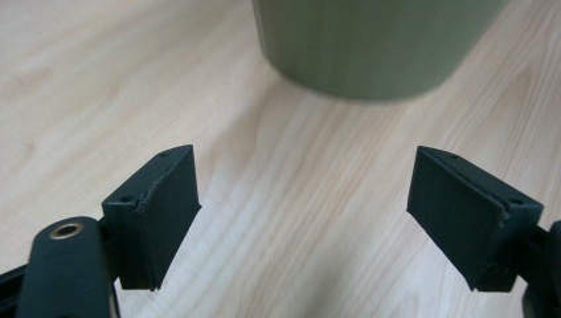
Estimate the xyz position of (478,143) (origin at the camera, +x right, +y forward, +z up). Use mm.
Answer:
(121, 175, 10)

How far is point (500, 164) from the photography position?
16.7cm

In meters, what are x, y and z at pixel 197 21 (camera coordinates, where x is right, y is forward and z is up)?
(-0.074, 0.254, 0.122)

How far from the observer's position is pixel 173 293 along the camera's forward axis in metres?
0.13

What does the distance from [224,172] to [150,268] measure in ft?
0.34

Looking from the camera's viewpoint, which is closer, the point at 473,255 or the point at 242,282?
the point at 473,255

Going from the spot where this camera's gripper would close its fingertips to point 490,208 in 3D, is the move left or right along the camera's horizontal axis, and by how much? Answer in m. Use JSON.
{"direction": "right", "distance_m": 0.034}

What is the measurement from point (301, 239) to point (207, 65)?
0.15 metres

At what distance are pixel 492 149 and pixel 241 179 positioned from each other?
0.500 feet

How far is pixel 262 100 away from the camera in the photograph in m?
0.20

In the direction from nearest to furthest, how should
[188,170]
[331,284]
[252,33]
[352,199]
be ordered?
[188,170] → [331,284] → [352,199] → [252,33]

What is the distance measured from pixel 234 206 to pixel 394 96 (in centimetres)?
12.7

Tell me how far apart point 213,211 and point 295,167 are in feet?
0.17

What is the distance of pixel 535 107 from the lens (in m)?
0.19

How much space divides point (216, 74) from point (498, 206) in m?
0.20

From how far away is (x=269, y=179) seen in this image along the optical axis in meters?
0.17

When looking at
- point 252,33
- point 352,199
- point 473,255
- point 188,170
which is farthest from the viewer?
point 252,33

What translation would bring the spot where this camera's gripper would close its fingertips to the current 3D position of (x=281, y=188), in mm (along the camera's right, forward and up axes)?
(-9, 48, -9)

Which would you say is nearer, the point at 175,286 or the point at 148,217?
the point at 148,217

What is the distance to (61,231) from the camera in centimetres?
6.2

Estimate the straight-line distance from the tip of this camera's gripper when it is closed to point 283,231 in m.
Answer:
0.05

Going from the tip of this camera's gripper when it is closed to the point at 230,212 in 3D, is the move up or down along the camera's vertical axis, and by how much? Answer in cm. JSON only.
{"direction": "down", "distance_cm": 2.1}

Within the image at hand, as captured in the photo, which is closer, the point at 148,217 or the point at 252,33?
the point at 148,217

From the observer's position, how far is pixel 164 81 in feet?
0.70

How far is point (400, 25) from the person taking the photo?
0.482 feet

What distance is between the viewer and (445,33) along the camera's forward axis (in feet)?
0.51

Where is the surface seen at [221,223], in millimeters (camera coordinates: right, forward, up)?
(-31, 152, -34)
